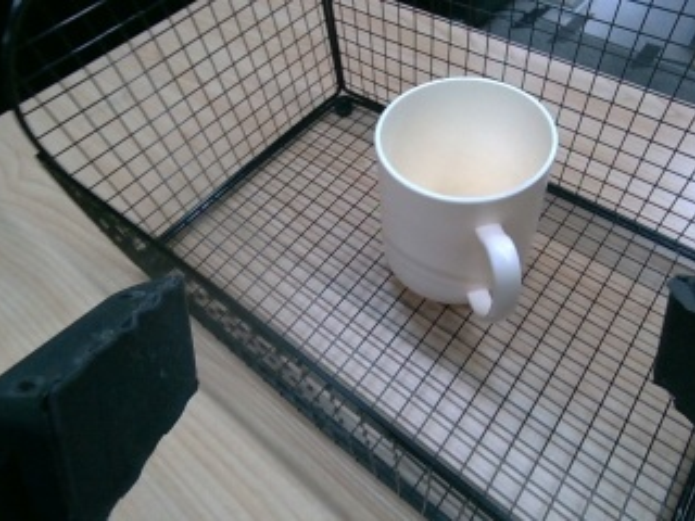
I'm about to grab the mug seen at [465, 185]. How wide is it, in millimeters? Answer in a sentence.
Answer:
The true width of the mug seen at [465, 185] is 74 millimeters.
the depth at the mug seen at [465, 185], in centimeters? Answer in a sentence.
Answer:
The camera sees the mug seen at [465, 185] at a depth of 27.6 centimeters.
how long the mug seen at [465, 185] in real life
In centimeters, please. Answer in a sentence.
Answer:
A ruler laid along the mug seen at [465, 185] would read about 11.3 centimeters.
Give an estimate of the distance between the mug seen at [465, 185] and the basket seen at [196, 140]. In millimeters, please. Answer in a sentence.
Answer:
Measured point to point, the mug seen at [465, 185] and the basket seen at [196, 140] are 226 millimeters apart.
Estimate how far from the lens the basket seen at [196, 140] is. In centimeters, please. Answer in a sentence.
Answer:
The basket seen at [196, 140] sits 37.4 centimeters from the camera.
